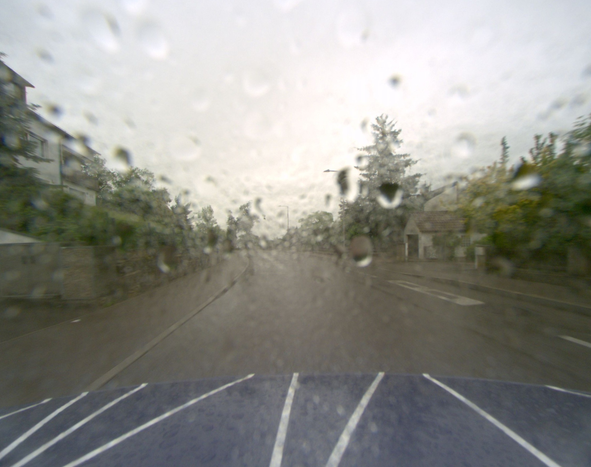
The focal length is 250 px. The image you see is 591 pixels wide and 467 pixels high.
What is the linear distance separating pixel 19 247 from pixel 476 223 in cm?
1512

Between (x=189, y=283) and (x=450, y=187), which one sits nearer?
(x=189, y=283)

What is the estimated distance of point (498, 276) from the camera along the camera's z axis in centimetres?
981

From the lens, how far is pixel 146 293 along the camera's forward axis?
26.2 ft

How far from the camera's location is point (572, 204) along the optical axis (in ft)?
25.5

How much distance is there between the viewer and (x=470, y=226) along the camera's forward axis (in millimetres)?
9805

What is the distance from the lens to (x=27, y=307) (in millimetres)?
5764

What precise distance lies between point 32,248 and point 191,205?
148ft

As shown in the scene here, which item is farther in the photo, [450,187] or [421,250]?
[450,187]

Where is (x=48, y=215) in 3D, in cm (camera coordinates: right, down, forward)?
(-711, -50, 735)

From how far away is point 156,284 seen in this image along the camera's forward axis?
880 cm

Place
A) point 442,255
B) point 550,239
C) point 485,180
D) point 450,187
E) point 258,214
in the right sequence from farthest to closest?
1. point 258,214
2. point 450,187
3. point 442,255
4. point 485,180
5. point 550,239

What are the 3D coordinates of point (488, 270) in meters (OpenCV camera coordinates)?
(7.93, 1.55, 10.30)

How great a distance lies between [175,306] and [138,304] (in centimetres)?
104

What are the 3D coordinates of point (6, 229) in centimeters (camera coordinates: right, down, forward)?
(-787, -10, 693)

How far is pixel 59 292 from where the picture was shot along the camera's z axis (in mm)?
5843

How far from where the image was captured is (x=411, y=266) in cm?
1505

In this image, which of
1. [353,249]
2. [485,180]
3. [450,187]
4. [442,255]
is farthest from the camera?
[450,187]

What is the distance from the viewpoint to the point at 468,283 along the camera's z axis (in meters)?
8.33

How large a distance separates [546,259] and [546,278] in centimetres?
65

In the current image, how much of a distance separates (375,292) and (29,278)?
9121 mm

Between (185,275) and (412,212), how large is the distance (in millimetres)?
20537
